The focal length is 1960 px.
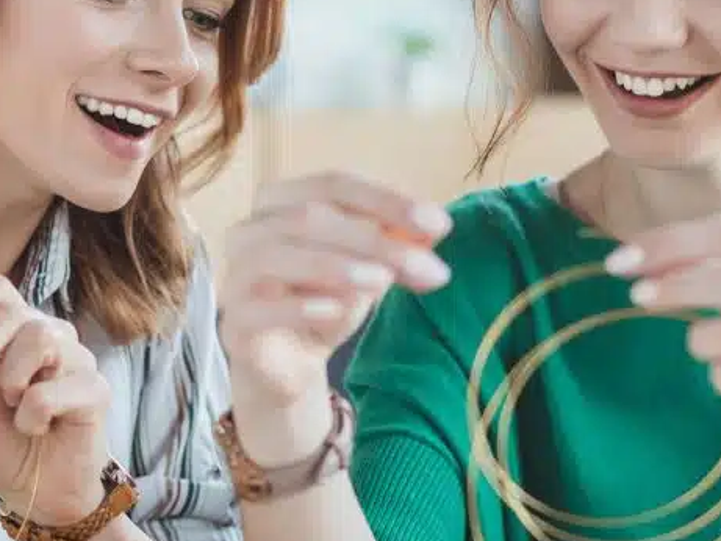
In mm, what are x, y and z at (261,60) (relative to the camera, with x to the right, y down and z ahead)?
(-69, -148, 1372)

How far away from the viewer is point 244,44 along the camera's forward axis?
1363mm

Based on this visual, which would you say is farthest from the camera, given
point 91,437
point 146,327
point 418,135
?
point 418,135

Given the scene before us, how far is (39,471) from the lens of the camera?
1124 millimetres

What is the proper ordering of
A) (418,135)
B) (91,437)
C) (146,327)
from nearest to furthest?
(91,437) < (146,327) < (418,135)

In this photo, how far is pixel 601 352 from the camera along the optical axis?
4.18ft

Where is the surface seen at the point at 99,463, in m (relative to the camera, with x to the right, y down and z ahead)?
(-0.15, 0.11, 1.14)

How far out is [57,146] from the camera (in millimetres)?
1288

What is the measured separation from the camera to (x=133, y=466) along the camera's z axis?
137cm

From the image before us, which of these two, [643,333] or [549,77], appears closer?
[643,333]

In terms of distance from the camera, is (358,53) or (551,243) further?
(358,53)

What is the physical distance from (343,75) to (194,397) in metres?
1.87

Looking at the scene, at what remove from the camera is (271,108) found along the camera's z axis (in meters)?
2.83

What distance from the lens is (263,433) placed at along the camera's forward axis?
1.03 meters

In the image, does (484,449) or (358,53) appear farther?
(358,53)

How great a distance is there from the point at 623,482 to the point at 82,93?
43cm

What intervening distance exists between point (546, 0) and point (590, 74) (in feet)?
0.17

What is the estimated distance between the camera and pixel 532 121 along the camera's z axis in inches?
122

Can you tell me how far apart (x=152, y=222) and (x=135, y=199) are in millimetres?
22

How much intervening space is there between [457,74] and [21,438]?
7.21 ft

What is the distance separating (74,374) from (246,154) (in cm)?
168

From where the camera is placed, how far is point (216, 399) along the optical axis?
1416mm

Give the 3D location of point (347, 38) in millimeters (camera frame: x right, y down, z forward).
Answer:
(-21, -383, 3230)
